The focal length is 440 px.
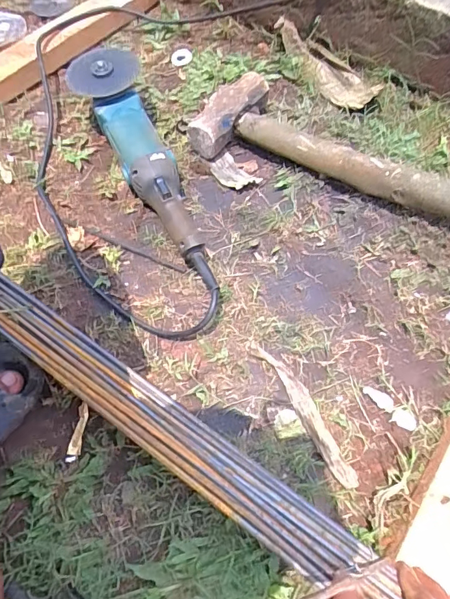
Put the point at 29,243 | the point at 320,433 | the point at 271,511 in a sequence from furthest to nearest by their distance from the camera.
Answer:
the point at 29,243 > the point at 320,433 > the point at 271,511

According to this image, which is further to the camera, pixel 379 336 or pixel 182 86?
pixel 182 86

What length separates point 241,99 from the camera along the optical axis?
1.934 ft

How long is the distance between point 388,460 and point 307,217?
0.290 m

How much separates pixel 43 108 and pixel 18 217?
208 millimetres

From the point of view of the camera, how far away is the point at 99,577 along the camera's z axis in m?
0.387

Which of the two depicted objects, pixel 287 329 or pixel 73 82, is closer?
pixel 287 329

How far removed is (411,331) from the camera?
478 millimetres

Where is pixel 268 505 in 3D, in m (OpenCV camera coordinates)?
(0.036, 0.167, 0.355)

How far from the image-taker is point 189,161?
1.969 feet

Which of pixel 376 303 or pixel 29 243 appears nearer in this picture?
pixel 376 303

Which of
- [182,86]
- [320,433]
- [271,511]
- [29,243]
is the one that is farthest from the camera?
[182,86]

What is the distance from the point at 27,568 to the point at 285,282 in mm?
375

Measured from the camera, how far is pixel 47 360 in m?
0.413

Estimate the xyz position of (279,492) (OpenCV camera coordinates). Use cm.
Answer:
(4.5, 15.9, 36.1)

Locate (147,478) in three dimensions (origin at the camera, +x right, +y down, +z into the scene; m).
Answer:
(-0.075, 0.174, 0.423)

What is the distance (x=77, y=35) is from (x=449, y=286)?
2.168 feet

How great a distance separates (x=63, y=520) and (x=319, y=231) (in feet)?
1.359

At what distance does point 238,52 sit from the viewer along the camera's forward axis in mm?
688

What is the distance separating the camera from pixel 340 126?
1.995 ft

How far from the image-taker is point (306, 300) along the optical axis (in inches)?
19.60

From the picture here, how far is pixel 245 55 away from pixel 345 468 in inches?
23.68

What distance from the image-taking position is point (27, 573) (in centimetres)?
37.9
